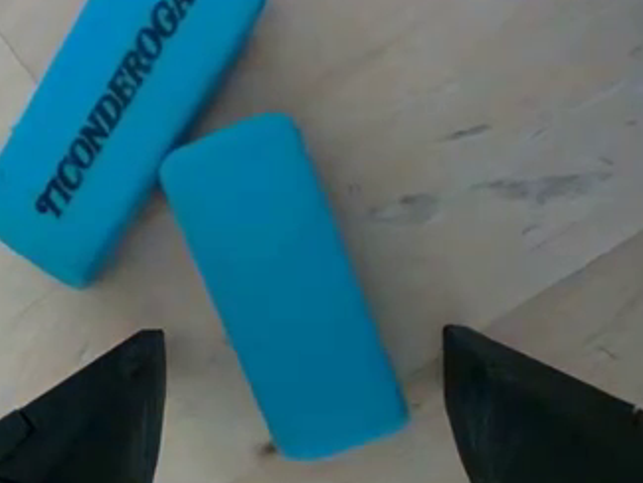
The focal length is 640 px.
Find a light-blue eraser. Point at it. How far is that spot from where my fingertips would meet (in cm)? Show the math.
Where the fingertips would meet: pixel (301, 349), depth ≈ 11.0 cm
Light-blue eraser: pixel (151, 46), depth ≈ 8.7 cm
Ahead = object depth − fingertip depth = 8.7 − 11.0 = -2.3 cm
Right of the fingertips ≈ -2.2 cm
Down from the fingertips ≈ -4.5 cm
Total distance = √(ahead² + right² + down²) = √((-2.3)² + (-2.2)² + (-4.5)²) = 5.5 cm
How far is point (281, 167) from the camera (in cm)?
8.8
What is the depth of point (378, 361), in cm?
9.4
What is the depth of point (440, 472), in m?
0.110
